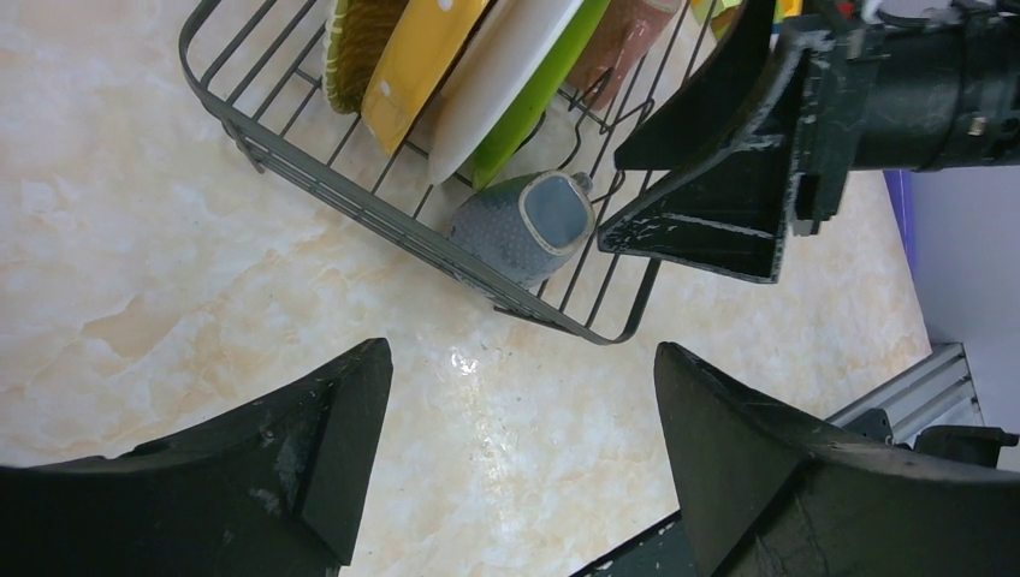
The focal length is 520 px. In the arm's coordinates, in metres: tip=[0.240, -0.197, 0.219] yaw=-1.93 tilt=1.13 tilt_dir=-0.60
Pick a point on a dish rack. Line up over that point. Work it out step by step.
Dish rack: pixel (278, 84)
Going straight down, the gripper lands at: (368, 375)
Offset right in the image ≈ -0.069 m
Offset up in the image ≈ 0.178 m
Image right, in the arm's axes = (cos(yaw), sin(yaw)) = (cos(-1.93), sin(-1.93)) = (-0.352, -0.936)
Image up, in the arm's axes = (-sin(yaw), cos(yaw)) = (0.936, -0.352)
Move = offset right × image right + offset up × image up = -0.069 × (-0.352, -0.936) + 0.178 × (0.936, -0.352) = (0.191, 0.002) m
Target = tip + move = (0.240, -0.197) + (0.191, 0.002) = (0.431, -0.195) m
Distance to move = √(0.191² + 0.002²) = 0.191 m
Lined up before the move (within 0.02 m)? 0.191 ≥ 0.02, so no
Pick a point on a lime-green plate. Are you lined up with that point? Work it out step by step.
Lime-green plate: pixel (515, 125)
Going straight down, the gripper lands at: (368, 375)
Offset right in the image ≈ 0.045 m
Offset up in the image ≈ 0.128 m
Image right, in the arm's axes = (cos(yaw), sin(yaw)) = (cos(-1.93), sin(-1.93)) = (-0.352, -0.936)
Image up, in the arm's axes = (-sin(yaw), cos(yaw)) = (0.936, -0.352)
Move = offset right × image right + offset up × image up = 0.045 × (-0.352, -0.936) + 0.128 × (0.936, -0.352) = (0.104, -0.087) m
Target = tip + move = (0.240, -0.197) + (0.104, -0.087) = (0.344, -0.284) m
Distance to move = √(0.104² + (-0.087)²) = 0.136 m
Lined up (within 0.02 m)? 0.136 ≥ 0.02, so no
